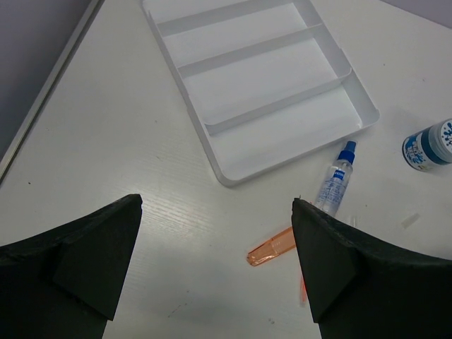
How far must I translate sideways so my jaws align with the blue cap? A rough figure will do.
Right by 19 cm
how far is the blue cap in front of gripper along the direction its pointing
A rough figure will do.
20 cm
